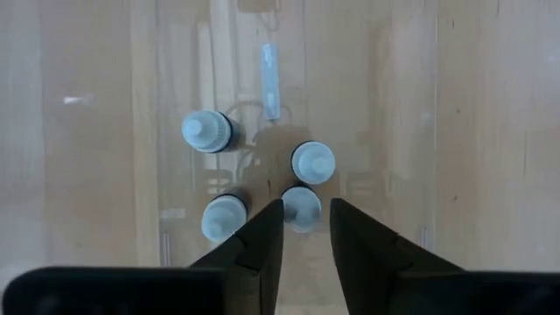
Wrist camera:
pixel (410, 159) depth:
0.156 meters
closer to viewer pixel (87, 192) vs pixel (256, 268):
pixel (256, 268)
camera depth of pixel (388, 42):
0.154 meters
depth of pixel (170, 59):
0.150 meters
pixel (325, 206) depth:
0.156 meters
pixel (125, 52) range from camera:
0.149 meters
